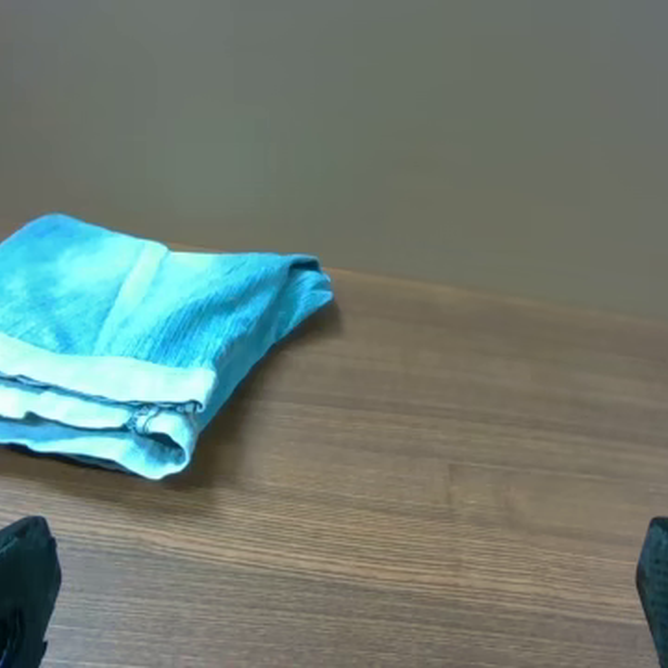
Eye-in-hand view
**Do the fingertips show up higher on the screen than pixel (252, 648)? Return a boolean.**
true

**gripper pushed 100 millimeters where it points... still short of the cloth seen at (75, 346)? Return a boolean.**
true

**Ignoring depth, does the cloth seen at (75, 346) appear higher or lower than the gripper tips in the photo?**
higher

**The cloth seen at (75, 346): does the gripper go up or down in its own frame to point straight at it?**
down

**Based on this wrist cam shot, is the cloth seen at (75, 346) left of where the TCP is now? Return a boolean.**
true

